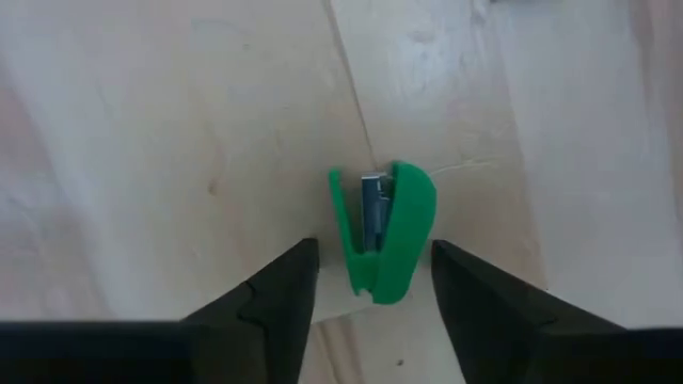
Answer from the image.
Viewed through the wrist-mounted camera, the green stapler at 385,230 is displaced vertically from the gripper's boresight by 14mm up.
